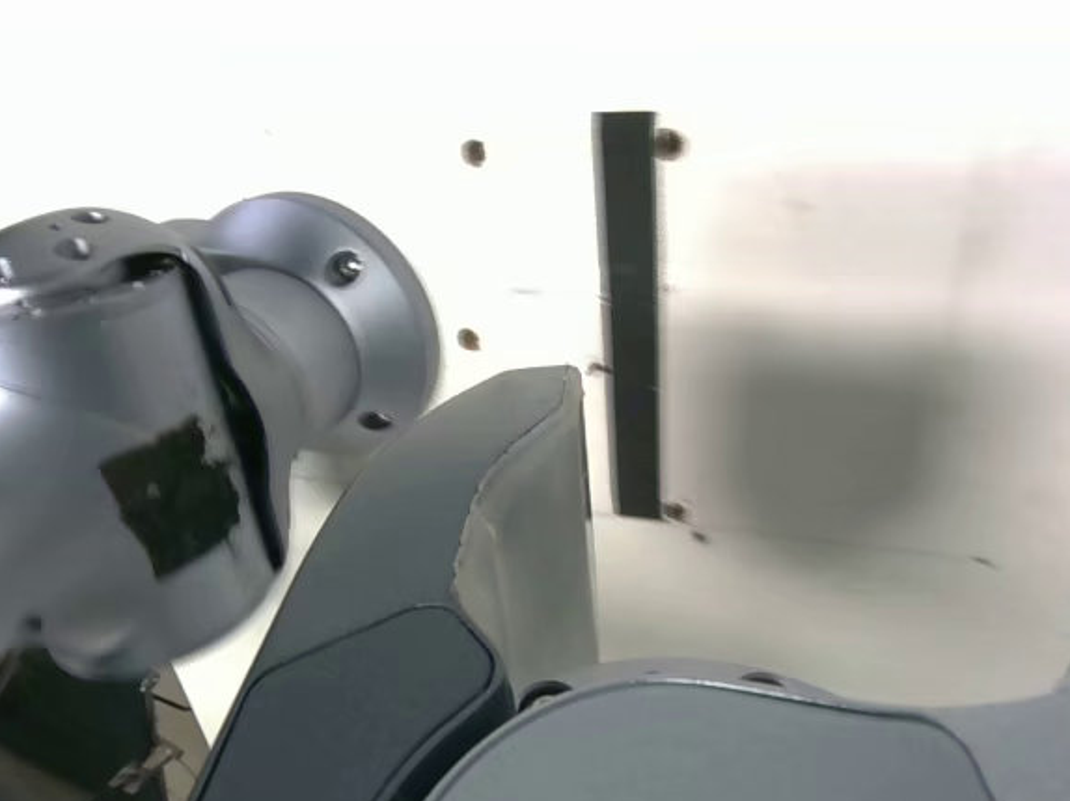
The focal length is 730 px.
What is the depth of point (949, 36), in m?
0.189
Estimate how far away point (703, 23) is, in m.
0.202
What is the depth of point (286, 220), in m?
0.254
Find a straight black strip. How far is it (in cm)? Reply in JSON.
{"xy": [625, 168], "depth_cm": 22.7}
